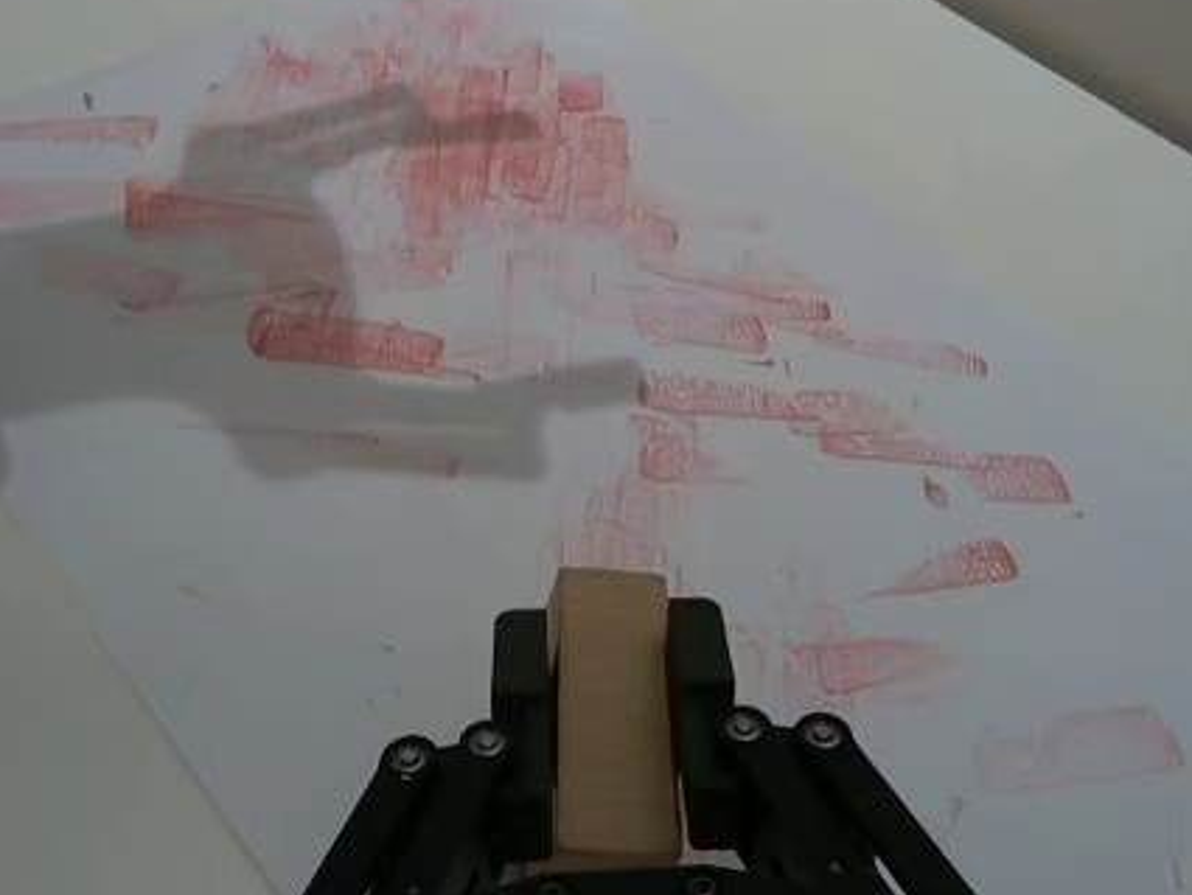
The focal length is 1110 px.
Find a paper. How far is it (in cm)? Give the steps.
Position in the image: (366, 307)
Edge pixels: (270, 870), (798, 162)
Span in pixels = √((798 − 270)² + (870 − 162)²) = 883 px
Physical span ≈ 21.1 cm
Depth = focal length × physical span ÷ span in pixels = 1110 × 21.1 ÷ 883 = 26.5 cm
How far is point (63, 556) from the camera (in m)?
0.236
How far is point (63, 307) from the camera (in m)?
0.262
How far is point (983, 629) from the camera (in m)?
0.236
